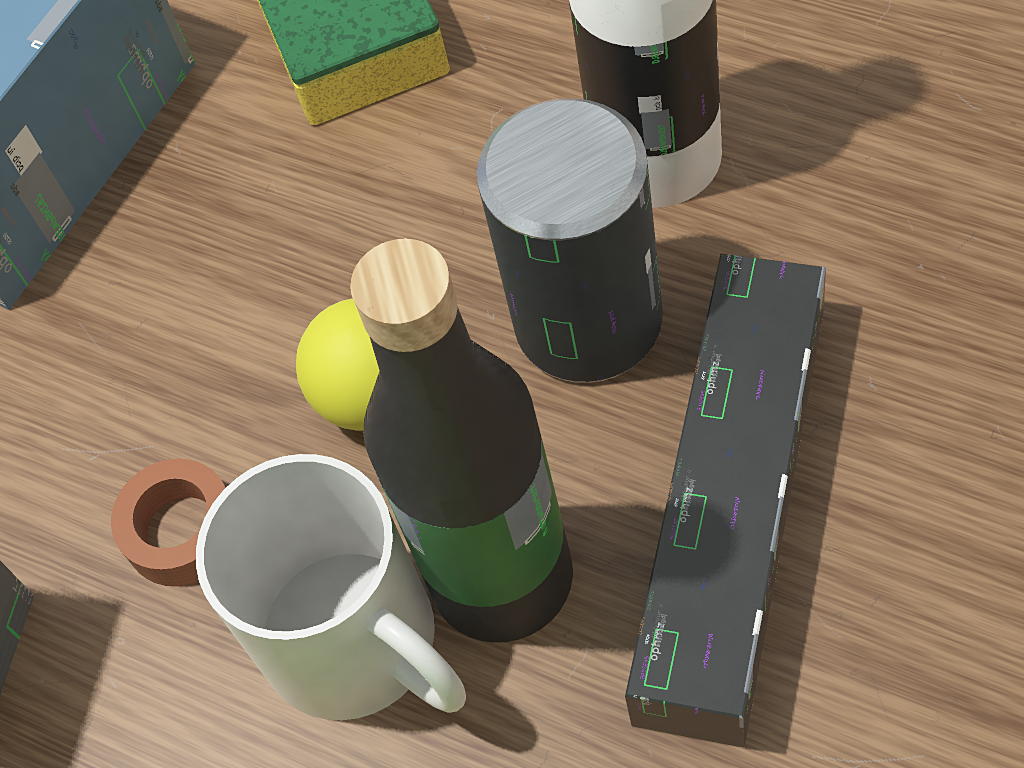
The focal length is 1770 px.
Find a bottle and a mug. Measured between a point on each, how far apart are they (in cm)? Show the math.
Bottle: at (458, 452), depth ≈ 58.5 cm
Mug: at (311, 571), depth ≈ 74.0 cm
Offset across the image ≈ 8.7 cm
Depth offset = 74.0 - 58.5 = 15.5 cm
Total distance = √(offset across the image² + depth offset²) = √(8.7² + 15.5²) = 17.8 cm
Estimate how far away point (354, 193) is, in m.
0.83
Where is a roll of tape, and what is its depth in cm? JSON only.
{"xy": [144, 506], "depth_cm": 75.7}
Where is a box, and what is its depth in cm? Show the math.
Pixel: (728, 503)
Opposite edges: (682, 735), (768, 259)
Size in pixels = √((768 - 682)² + (735 - 259)²) = 484 px
Real size ≈ 20.2 cm
Depth = focal length × real size / size in pixels = 1770 × 20.2 / 484 = 73.9 cm
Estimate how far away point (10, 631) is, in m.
0.74
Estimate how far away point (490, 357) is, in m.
0.59
